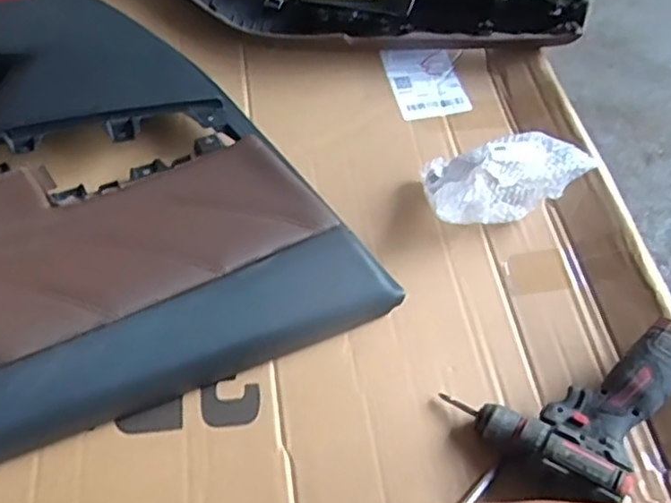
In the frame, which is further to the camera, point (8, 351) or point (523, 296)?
point (523, 296)

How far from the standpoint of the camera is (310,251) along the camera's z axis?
68.3cm

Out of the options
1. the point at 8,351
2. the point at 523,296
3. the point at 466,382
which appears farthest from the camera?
the point at 523,296

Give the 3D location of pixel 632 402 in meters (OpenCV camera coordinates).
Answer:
(0.274, 0.139, 0.612)

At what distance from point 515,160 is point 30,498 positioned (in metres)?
0.600

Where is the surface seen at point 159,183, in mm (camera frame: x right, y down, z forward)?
(-206, -79, 747)

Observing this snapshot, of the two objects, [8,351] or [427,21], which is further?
[427,21]

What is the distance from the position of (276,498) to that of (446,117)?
550 millimetres

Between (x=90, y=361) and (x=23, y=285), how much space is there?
0.104 meters

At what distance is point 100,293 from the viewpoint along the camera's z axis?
0.645m

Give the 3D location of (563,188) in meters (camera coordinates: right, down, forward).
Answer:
(0.262, -0.073, 0.756)

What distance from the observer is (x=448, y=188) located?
74.3 centimetres

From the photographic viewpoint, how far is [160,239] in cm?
69.8

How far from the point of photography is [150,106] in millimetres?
786

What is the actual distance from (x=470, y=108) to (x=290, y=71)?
0.842ft

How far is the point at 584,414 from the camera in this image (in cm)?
61.0

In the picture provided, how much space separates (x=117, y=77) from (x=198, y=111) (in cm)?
11.5

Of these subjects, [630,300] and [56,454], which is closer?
[56,454]

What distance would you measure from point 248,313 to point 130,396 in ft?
0.452

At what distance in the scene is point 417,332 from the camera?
705 mm

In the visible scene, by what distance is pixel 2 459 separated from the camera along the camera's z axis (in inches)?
23.02

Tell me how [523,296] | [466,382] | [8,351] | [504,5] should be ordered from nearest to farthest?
[8,351] → [466,382] → [523,296] → [504,5]

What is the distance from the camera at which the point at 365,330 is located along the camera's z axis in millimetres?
699
